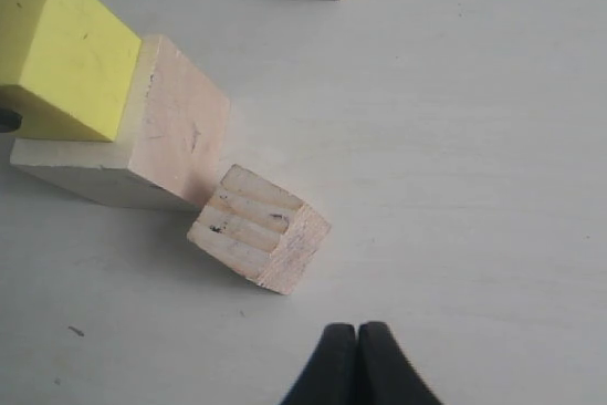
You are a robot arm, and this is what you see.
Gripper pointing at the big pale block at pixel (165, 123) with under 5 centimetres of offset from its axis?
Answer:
No
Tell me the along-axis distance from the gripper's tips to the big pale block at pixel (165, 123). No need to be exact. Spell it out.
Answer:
Twenty centimetres
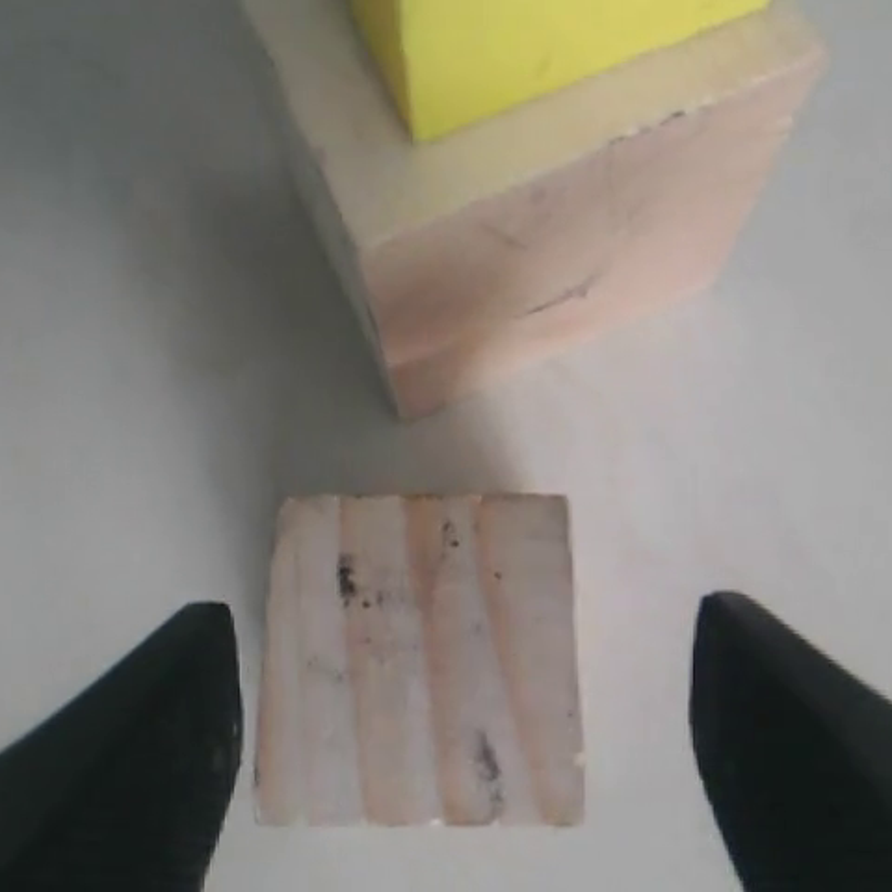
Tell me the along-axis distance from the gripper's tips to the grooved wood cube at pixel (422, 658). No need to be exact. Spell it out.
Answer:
Two centimetres
